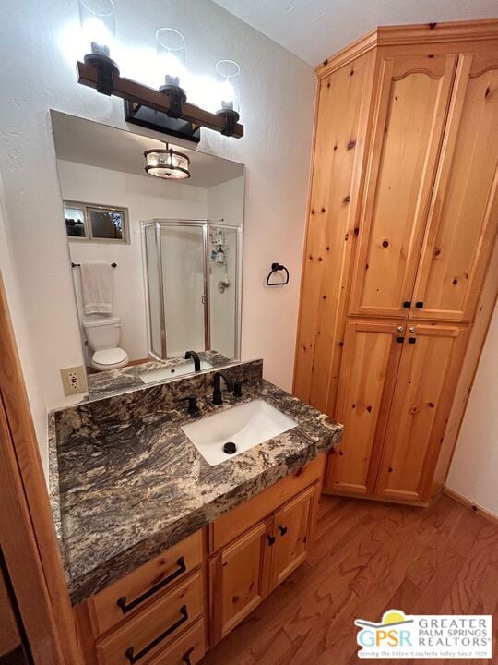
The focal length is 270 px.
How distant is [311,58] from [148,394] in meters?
1.71

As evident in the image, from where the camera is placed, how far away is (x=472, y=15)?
1.02 m

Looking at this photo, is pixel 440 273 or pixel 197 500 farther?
pixel 440 273

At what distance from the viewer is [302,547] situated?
1222 millimetres

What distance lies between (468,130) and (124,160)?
4.63 ft

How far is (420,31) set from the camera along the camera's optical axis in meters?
1.09

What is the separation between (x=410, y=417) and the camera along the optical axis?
4.94 feet

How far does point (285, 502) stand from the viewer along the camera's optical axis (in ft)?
3.39

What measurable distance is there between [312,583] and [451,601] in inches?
25.1

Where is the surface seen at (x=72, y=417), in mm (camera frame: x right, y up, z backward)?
(-644, -311, -981)

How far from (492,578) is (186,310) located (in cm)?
201

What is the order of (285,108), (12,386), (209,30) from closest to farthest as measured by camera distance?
1. (12,386)
2. (209,30)
3. (285,108)

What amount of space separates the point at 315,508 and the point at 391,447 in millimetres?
665

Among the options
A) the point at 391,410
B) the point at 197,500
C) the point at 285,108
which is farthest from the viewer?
the point at 391,410

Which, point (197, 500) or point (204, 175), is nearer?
point (197, 500)

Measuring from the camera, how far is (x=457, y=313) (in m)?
1.33

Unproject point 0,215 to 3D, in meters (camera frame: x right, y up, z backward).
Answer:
(-0.63, 0.29, -0.68)

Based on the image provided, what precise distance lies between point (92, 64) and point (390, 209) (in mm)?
1240

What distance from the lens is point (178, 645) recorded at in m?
0.84

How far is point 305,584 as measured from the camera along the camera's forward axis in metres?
1.30

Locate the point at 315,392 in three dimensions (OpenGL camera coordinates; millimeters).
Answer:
(408, -369, -1644)

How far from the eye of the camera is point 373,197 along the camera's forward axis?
50.1 inches

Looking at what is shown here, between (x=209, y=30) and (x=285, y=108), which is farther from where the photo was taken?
(x=285, y=108)
